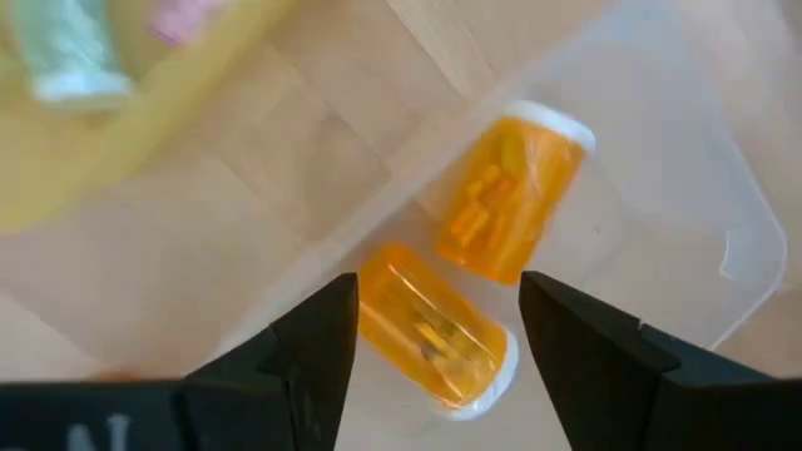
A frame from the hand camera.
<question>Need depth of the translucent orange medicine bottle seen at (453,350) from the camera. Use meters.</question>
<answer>I'd estimate 0.171 metres.</answer>
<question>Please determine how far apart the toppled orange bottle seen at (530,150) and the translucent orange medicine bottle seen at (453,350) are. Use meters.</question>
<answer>Looks like 0.088 metres.</answer>
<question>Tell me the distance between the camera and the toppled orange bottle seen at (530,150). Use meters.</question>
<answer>It's 0.164 metres away.</answer>
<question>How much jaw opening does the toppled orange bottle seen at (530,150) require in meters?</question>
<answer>Probably around 0.041 metres.</answer>
